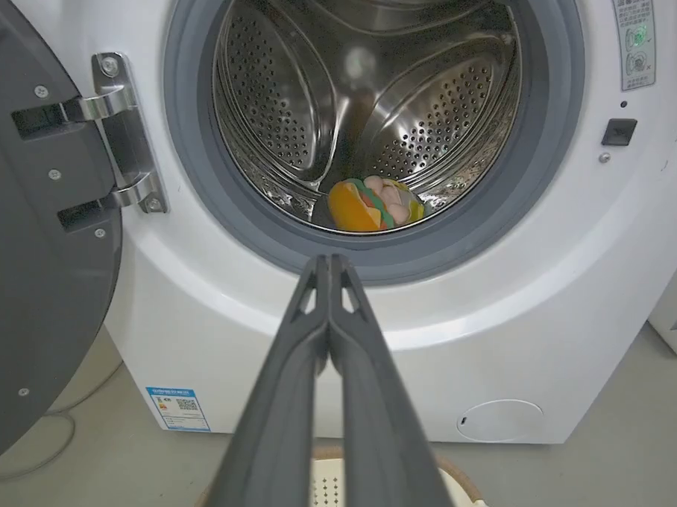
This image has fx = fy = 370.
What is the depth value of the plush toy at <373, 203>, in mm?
580
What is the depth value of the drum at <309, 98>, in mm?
657
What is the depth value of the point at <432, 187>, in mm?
694
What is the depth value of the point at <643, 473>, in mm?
521
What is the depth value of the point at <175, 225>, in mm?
369
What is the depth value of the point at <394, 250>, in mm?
414
